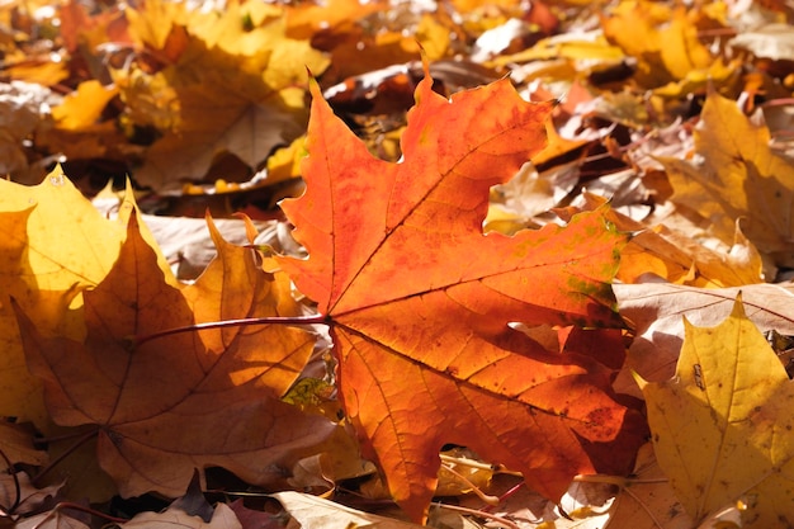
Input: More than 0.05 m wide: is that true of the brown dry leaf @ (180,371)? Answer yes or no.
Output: yes
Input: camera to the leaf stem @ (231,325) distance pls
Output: roughly 0.403 m
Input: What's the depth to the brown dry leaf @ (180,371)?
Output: roughly 0.410 m
